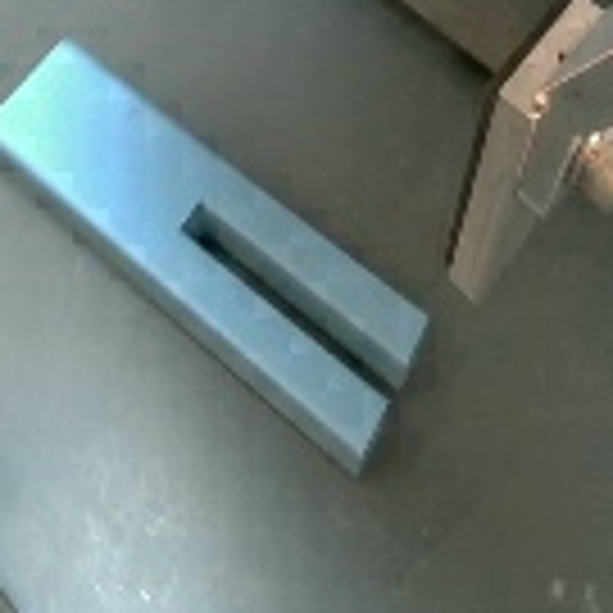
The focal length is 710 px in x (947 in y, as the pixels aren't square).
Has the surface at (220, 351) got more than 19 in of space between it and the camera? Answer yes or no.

No

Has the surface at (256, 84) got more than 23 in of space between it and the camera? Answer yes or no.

No

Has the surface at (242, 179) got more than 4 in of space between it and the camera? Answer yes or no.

Yes

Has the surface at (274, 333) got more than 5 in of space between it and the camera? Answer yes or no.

Yes

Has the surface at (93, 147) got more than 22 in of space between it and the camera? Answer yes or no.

No

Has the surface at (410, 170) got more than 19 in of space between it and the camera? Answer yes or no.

No

